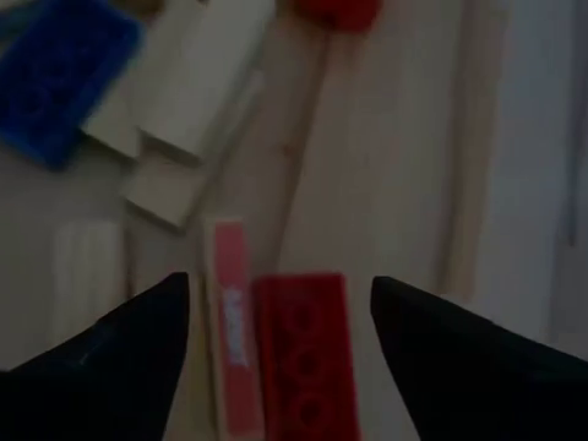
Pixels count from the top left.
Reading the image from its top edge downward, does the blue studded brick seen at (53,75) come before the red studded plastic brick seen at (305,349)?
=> yes
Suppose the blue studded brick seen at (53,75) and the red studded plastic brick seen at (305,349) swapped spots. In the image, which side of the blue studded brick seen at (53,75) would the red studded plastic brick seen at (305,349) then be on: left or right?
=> left
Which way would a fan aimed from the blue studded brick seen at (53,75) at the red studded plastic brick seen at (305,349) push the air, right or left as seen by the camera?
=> right
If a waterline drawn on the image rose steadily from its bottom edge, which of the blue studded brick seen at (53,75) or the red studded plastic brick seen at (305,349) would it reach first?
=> the red studded plastic brick
